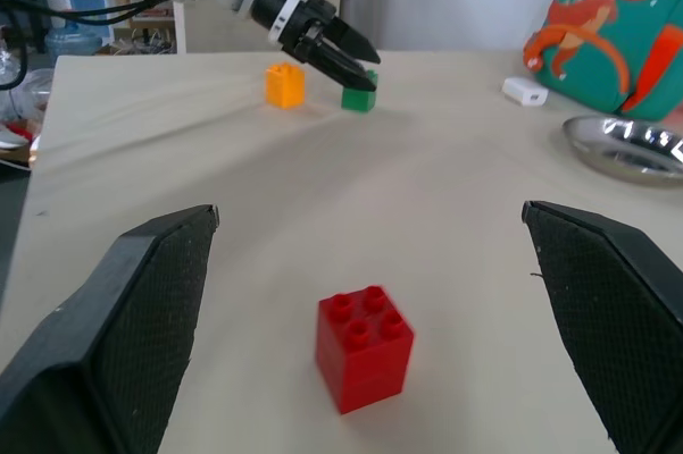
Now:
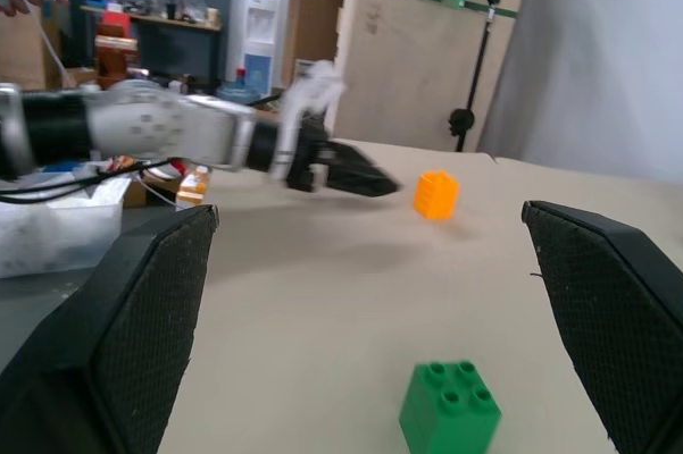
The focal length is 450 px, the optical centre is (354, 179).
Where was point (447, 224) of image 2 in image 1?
[299, 106]
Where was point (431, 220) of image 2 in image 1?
[284, 106]
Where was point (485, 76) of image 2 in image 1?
out of view
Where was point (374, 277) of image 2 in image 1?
[234, 156]
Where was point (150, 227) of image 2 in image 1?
on the gripper
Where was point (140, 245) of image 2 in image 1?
on the gripper
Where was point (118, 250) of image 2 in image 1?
on the gripper
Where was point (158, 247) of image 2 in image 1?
on the gripper
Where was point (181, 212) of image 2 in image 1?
on the gripper
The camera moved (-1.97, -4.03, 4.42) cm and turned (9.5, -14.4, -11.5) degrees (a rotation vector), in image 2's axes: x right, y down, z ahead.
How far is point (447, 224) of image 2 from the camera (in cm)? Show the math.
In image 1: (299, 106)
Lens distortion: small
Without the rotation = (299, 106) rotated by (-9.5, 14.4, 11.5) degrees = (420, 183)
Parallax in y = 183 − 224 = -41 px
Pixels from centre = 183 − 179 = 4 px
Depth = (focal length × move down − pixels from centre × move ahead) ÷ parallax = (450 × (-4.03) − 4 × 4.42) ÷ (-41) = (-1813.5 − 17.68) ÷ (-41) = -1831.18 ÷ (-41) = 44.7 cm
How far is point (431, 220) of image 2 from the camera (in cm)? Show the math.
In image 1: (284, 106)
Lens distortion: small
Without the rotation = (284, 106) rotated by (-9.5, 14.4, 11.5) degrees = (406, 180)
Parallax in y = 180 − 220 = -40 px
Pixels from centre = 180 − 179 = 1 px
Depth = (focal length × move down − pixels from centre × move ahead) ÷ parallax = (450 × (-4.03) − 1 × 4.42) ÷ (-40) = (-1813.5 − 4.42) ÷ (-40) = -1817.92 ÷ (-40) = 45.4 cm
